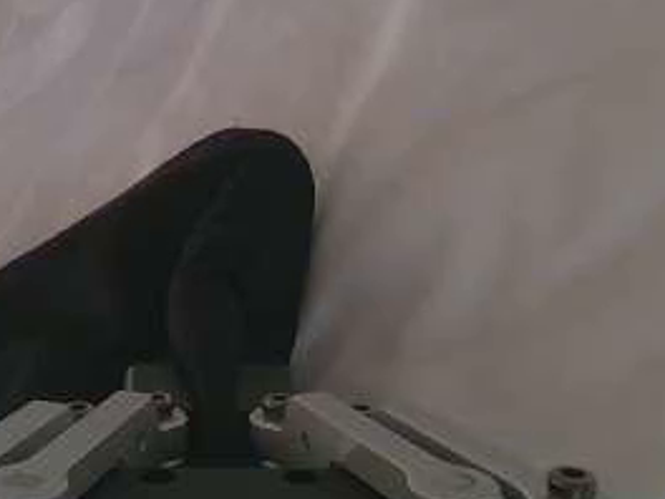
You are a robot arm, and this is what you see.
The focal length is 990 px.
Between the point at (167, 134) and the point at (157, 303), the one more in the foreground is the point at (157, 303).
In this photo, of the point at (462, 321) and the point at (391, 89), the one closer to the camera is the point at (462, 321).
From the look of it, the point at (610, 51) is 25.7 cm from the camera.
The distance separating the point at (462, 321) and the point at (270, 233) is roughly 5.8 cm.
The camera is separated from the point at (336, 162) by 29.4 cm.
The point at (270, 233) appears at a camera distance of 26.5 cm.
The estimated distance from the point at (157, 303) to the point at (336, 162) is 7.1 cm.
